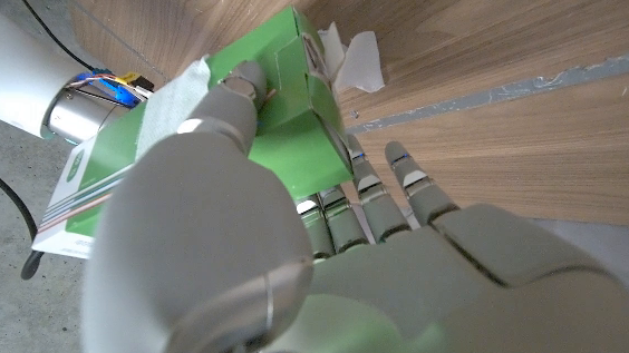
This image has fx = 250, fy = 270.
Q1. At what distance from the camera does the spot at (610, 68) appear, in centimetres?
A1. Around 20.6 cm.

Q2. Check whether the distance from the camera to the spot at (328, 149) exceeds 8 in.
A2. no

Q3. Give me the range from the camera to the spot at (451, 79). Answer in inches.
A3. 11.0 in or so.

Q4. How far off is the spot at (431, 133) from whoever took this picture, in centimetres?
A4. About 35.7 cm.

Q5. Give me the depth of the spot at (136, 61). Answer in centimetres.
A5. It's roughly 59.6 cm from the lens.

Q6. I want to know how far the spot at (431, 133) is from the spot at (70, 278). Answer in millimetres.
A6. That's roughly 898 mm.

